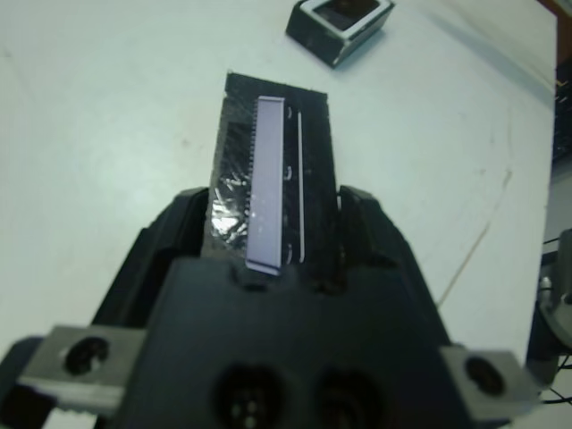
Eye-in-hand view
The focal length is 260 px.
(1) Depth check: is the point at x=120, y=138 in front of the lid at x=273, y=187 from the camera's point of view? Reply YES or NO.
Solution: NO
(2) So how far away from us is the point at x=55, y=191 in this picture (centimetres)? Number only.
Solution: 12.0
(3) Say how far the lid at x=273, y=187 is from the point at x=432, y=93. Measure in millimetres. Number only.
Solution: 205
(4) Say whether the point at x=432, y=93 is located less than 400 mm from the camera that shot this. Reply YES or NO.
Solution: YES
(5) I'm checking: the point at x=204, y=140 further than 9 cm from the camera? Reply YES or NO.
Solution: YES
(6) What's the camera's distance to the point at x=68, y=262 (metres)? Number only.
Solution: 0.110
